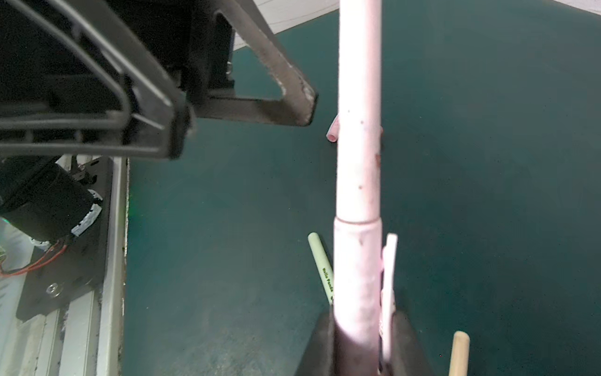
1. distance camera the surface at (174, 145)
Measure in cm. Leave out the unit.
8.4
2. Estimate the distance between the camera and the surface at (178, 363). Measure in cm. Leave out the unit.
29.0
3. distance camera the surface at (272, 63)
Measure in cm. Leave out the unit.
12.8
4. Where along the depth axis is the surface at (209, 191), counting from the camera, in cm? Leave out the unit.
40.1
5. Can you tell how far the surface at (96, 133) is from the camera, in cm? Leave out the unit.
9.7
